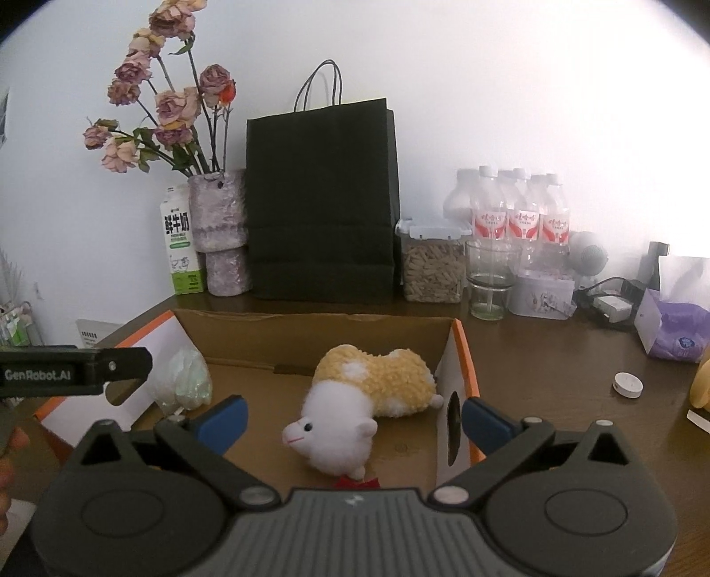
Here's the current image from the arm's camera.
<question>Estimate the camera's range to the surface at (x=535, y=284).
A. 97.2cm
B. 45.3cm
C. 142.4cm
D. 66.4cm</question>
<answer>B</answer>
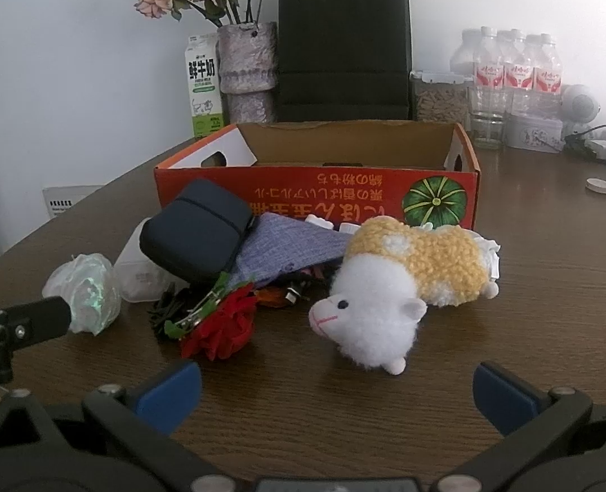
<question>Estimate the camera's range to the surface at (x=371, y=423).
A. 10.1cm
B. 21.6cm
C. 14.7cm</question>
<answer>B</answer>
